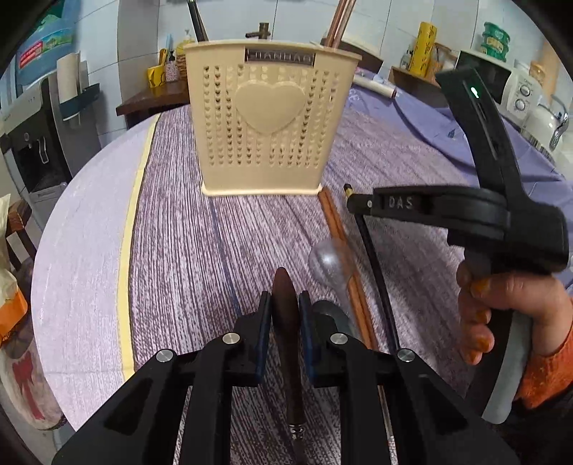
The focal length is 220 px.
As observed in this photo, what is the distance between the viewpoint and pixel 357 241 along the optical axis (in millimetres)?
203

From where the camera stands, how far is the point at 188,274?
160 mm

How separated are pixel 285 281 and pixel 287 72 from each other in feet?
0.498

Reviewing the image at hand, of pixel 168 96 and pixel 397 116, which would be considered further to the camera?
pixel 397 116

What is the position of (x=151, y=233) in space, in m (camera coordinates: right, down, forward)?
(-0.128, -0.007, 0.180)

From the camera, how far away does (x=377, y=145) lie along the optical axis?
369 millimetres

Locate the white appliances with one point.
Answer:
(531, 104)

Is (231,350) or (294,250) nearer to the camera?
(231,350)

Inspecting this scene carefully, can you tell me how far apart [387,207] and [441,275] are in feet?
0.450

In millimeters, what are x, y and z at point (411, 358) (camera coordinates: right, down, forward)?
(45, 43, 62)

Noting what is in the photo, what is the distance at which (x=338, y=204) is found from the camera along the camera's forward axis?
0.772ft

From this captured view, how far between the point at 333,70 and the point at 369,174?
17.9cm

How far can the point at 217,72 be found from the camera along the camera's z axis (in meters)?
0.123

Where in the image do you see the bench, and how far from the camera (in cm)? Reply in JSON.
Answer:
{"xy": [201, 250], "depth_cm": 17.6}

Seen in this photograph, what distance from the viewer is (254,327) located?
0.089 metres

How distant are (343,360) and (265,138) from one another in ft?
0.586

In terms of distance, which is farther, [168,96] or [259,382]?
[168,96]

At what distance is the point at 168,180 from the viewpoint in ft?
0.759

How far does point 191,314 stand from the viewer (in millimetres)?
141

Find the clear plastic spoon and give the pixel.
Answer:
[328, 263]
